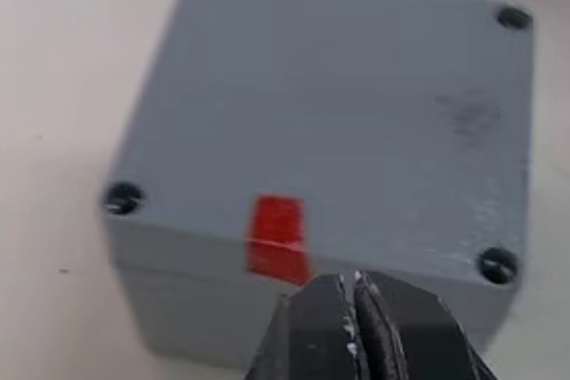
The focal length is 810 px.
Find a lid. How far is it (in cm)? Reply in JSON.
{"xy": [336, 117], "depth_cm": 15.5}
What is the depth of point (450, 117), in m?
0.16
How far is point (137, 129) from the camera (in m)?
0.15
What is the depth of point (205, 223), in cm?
14.2
